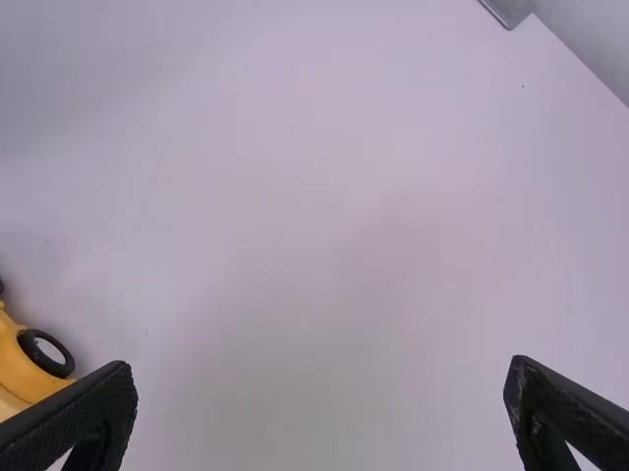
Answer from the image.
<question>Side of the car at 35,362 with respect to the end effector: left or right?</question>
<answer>left</answer>
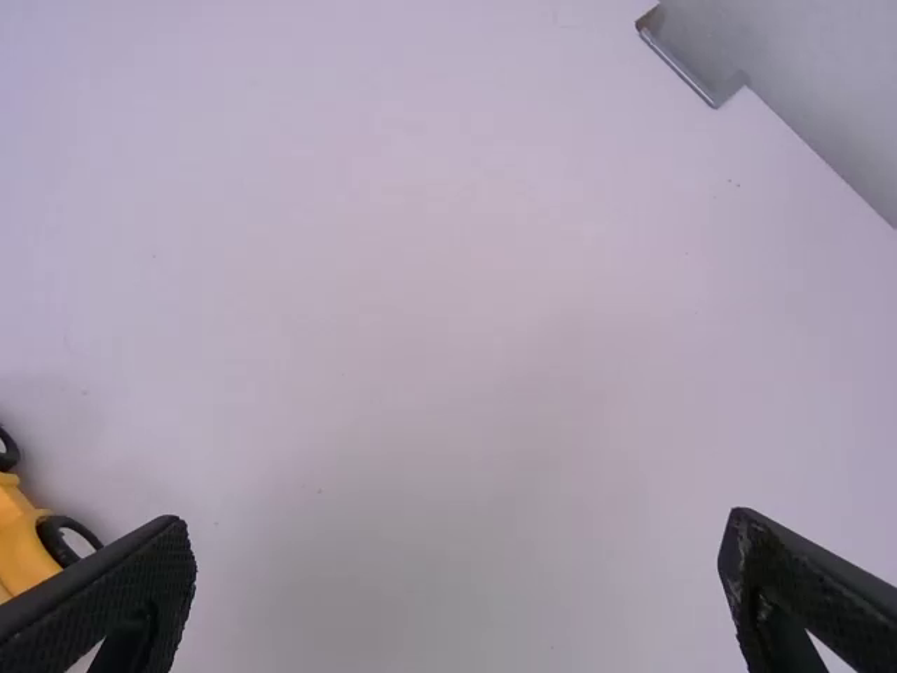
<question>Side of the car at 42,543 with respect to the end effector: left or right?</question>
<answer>left</answer>
